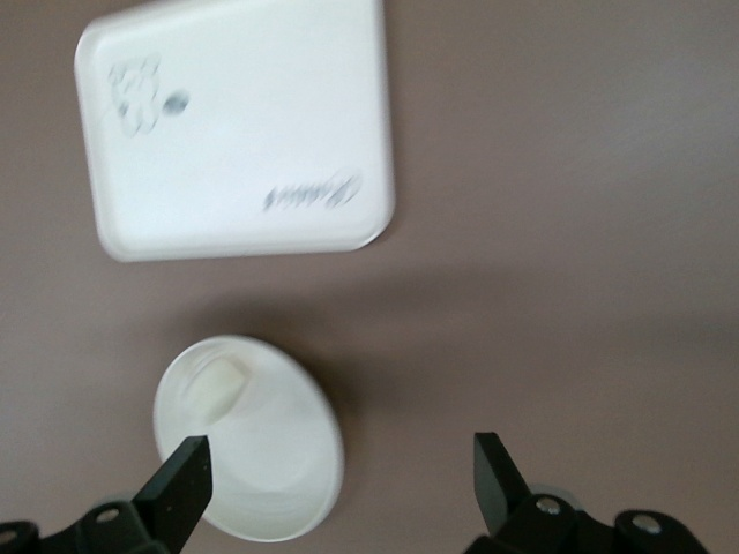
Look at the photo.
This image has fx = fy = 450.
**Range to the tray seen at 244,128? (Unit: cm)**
37.4 cm

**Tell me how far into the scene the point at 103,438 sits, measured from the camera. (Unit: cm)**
48.7 cm

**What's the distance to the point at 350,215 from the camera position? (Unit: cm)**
35.3 cm

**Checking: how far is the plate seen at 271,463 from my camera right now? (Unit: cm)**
40.6 cm

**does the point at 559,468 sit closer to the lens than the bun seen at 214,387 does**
yep

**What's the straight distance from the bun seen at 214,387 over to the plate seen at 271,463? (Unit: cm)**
8.7 cm

